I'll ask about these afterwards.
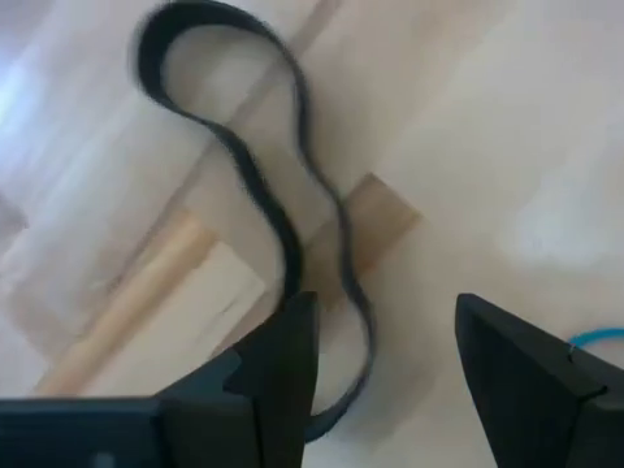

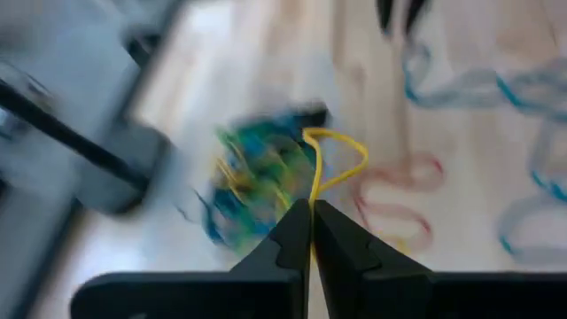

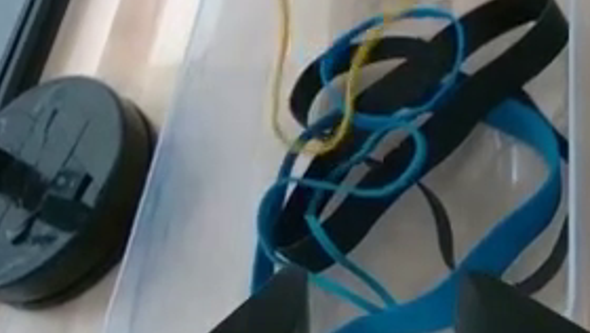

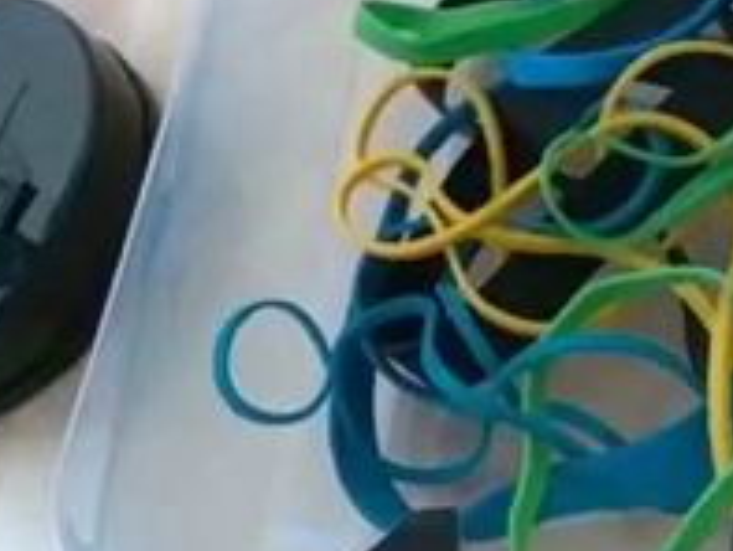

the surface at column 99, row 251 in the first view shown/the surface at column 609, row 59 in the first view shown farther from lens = the surface at column 99, row 251 in the first view shown
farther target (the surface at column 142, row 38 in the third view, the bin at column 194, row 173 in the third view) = the surface at column 142, row 38 in the third view
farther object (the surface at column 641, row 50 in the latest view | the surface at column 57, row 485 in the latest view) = the surface at column 57, row 485 in the latest view
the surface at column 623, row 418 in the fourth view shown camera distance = 242 mm
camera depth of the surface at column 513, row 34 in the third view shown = 282 mm
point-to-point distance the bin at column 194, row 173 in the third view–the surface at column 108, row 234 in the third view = 51 mm
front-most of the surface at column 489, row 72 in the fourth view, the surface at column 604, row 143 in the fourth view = the surface at column 604, row 143 in the fourth view
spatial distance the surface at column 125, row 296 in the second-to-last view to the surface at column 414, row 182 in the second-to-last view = 156 mm
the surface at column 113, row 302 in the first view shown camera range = 164 mm
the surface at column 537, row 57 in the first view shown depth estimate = 125 mm
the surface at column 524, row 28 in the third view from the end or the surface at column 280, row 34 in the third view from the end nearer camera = the surface at column 524, row 28 in the third view from the end
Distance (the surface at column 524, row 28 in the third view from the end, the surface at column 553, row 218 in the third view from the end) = 196 mm
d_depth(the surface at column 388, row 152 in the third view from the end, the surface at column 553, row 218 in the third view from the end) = 69 mm
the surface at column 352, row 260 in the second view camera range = 63 mm
